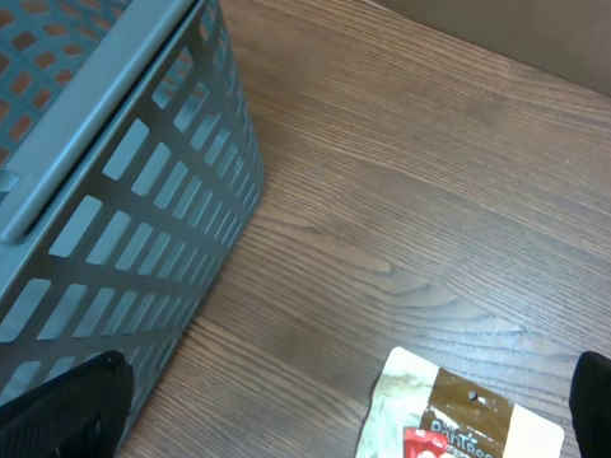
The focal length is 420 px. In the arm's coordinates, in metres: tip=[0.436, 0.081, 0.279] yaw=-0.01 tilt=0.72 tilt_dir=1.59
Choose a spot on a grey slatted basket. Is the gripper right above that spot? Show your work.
Grey slatted basket: pixel (92, 229)
Spot straight below the gripper: (352, 352)
Gap right in the image: about -0.108 m
Gap up in the image: about 0.053 m
Image right, in the arm's axes = (cos(yaw), sin(yaw)) = (cos(-0.01), sin(-0.01)) = (1.000, -0.010)
Image up, in the arm's axes = (-sin(yaw), cos(yaw)) = (0.010, 1.000)
Move = gap right * image right + gap up * image up = -0.108 * (1.000, -0.010) + 0.053 * (0.010, 1.000) = (-0.107, 0.054) m
Goal = tip + move = (0.436, 0.081) + (-0.107, 0.054) = (0.329, 0.135) m
Length of the move = sqrt((-0.107)^2 + 0.054^2) = 0.120 m
Lined up (within 0.02 m)? 0.120 >= 0.02, so no
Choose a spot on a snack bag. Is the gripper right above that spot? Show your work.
Snack bag: pixel (428, 401)
Spot straight below the gripper: (352, 352)
Gap right in the image: about 0.064 m
Gap up in the image: about -0.039 m
Image right, in the arm's axes = (cos(yaw), sin(yaw)) = (cos(-0.01), sin(-0.01)) = (1.000, -0.010)
Image up, in the arm's axes = (-sin(yaw), cos(yaw)) = (0.010, 1.000)
Move = gap right * image right + gap up * image up = 0.064 * (1.000, -0.010) + (-0.039) * (0.010, 1.000) = (0.064, -0.040) m
Goal = tip + move = (0.436, 0.081) + (0.064, -0.040) = (0.500, 0.041) m
Length of the move = sqrt(0.064^2 + (-0.040)^2) = 0.075 m
Lined up (within 0.02 m)? 0.075 >= 0.02, so no
